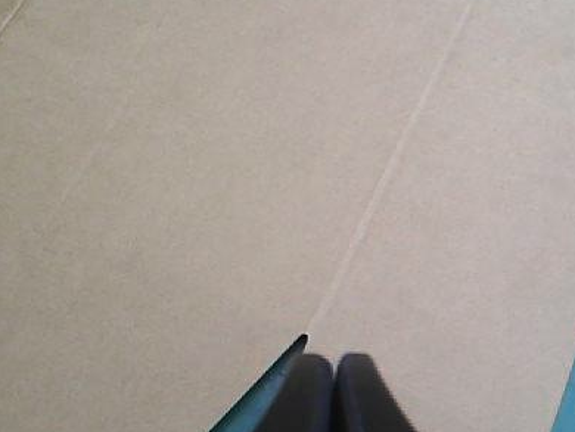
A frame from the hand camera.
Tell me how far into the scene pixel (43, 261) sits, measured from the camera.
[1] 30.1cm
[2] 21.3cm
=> 1
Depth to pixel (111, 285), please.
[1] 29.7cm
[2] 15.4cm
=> 1
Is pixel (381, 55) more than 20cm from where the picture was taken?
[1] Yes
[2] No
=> 1
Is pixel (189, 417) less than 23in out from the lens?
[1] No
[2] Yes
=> 2
